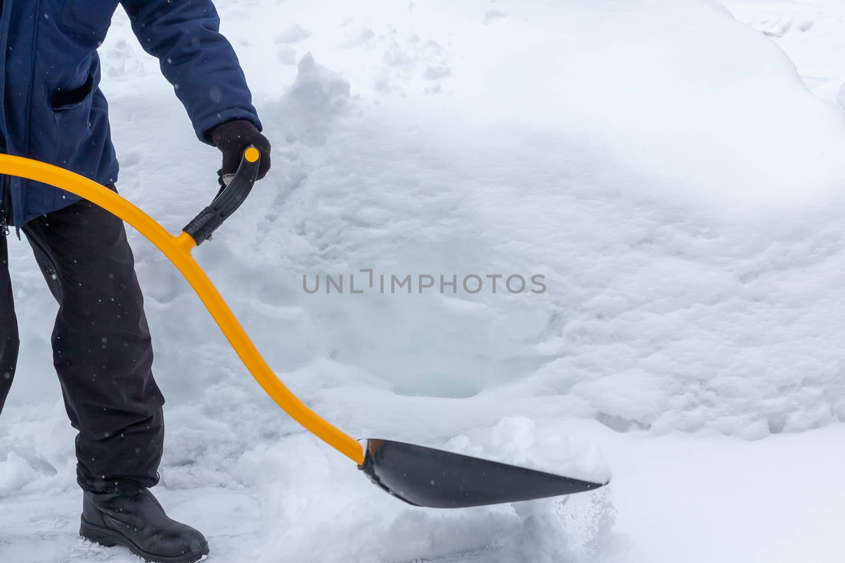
By real-world size, the winner out of the black shovel blade at (457, 478) and the black shovel grip at (226, 198) is the black shovel blade.
The true width of the black glove at (236, 146) is 0.11 metres.
The distance between the camera and the black shovel blade at (457, 478) comes out to 1.87 metres.
The black shovel grip at (226, 198) appears at a camera distance of 1.71 metres.
